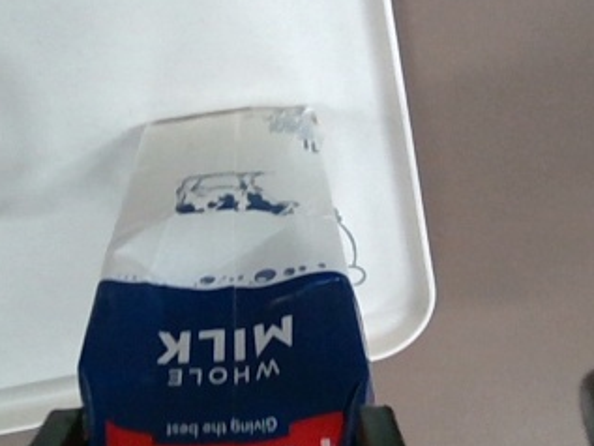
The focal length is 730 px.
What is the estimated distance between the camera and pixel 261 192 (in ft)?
0.700

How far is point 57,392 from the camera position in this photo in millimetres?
367

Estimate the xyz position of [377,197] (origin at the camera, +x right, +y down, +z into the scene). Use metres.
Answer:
(0.035, -0.012, 0.321)

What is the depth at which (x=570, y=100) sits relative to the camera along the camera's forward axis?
310mm

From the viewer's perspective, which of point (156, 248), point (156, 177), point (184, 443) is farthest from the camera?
point (156, 177)

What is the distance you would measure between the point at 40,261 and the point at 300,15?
6.36 inches

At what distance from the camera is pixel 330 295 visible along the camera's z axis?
0.174 metres

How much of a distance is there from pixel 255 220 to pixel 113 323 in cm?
5.1

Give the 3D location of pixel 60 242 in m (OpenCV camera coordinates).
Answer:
(-0.106, 0.009, 0.323)

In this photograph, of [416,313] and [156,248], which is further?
[416,313]

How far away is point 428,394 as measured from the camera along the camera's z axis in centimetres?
38.5

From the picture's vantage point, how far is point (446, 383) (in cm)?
38.2

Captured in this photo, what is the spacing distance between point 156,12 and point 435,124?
126 mm

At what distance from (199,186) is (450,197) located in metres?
0.148

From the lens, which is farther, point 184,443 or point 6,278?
point 6,278

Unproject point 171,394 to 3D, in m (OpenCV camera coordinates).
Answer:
(-0.026, 0.035, 0.149)

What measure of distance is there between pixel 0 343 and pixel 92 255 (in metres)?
0.071

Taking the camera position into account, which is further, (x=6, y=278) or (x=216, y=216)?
(x=6, y=278)

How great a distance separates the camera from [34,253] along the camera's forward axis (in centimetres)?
32.5

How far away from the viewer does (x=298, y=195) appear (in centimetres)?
21.5

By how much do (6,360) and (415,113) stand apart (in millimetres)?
229

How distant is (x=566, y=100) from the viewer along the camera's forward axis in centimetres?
31.0

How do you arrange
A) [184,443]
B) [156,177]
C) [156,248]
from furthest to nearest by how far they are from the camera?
1. [156,177]
2. [156,248]
3. [184,443]
